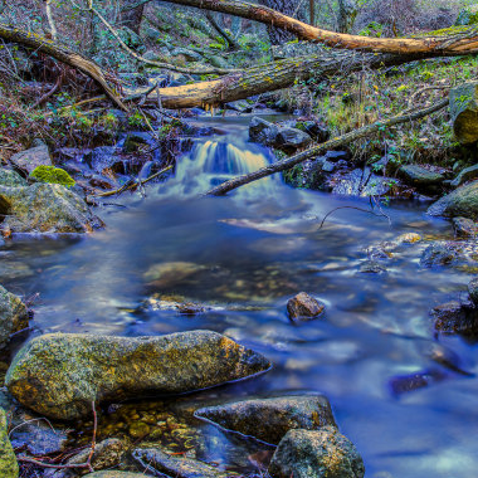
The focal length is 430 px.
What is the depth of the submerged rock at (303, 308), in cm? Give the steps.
Opposite edges: (286, 306), (324, 307)
True size ≈ 33.3 cm
Size in pixels = √((324 - 286)² + (307 - 306)²) = 38 px
Distance = focal length · true size / size in pixels = 430 · 33.3 / 38 = 376.8 cm
